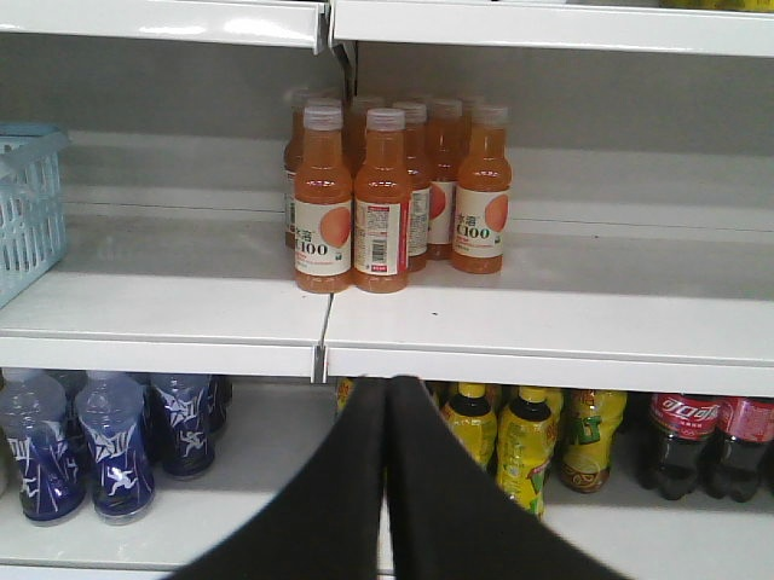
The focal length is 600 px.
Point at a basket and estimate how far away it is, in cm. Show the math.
Pixel: (33, 241)
Opposite edges: (35, 125), (35, 280)
Apparent size = 280 - 125 = 155 px
Real size: about 17.9 cm
Depth = focal length * real size / apparent size = 600 * 17.9 / 155 = 69.3 cm
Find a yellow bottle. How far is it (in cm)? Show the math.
Pixel: (525, 438)
Opposite edges: (498, 447), (552, 453)
Apparent size = sqrt((552 - 498)^2 + (453 - 447)^2) = 54 px
Real size: about 6.1 cm
Depth = focal length * real size / apparent size = 600 * 6.1 / 54 = 67.8 cm
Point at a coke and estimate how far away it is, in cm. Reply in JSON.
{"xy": [683, 419], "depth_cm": 75.0}
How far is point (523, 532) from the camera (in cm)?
6.7
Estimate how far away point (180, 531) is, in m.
0.728
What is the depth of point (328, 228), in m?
0.635
